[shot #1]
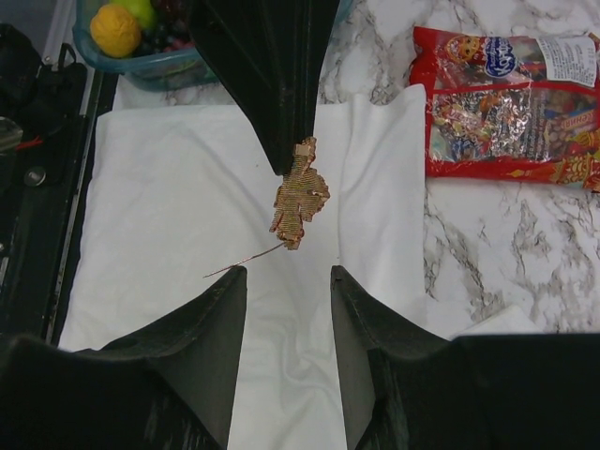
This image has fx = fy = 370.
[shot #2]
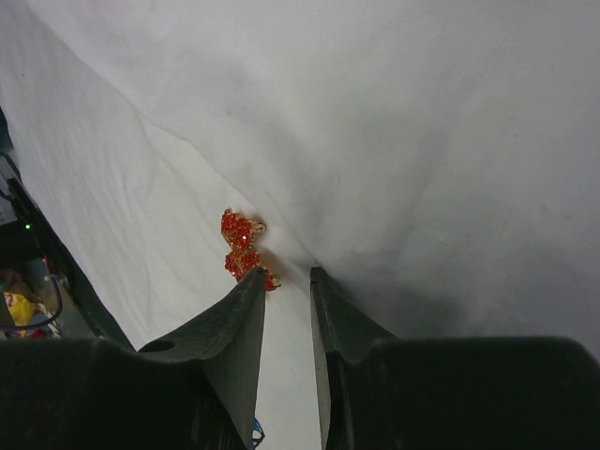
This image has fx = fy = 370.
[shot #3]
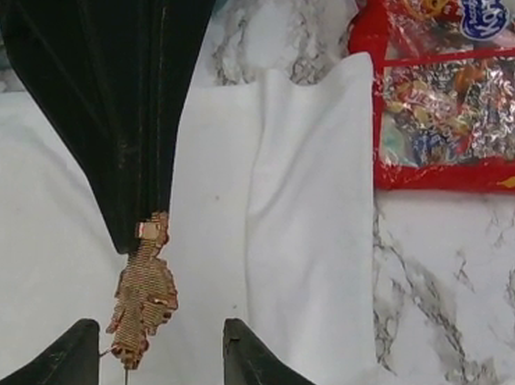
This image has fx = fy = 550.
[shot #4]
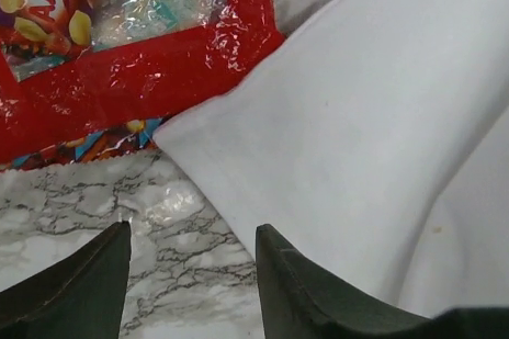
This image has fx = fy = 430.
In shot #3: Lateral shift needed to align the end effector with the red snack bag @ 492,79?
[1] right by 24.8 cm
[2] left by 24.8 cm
[1] right by 24.8 cm
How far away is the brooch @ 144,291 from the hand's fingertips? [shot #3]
1.4 cm
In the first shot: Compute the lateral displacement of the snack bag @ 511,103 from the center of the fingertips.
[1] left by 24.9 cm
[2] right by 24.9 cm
[2] right by 24.9 cm
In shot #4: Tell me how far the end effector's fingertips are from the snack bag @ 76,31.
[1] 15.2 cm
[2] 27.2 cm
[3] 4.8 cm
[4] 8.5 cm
[4] 8.5 cm
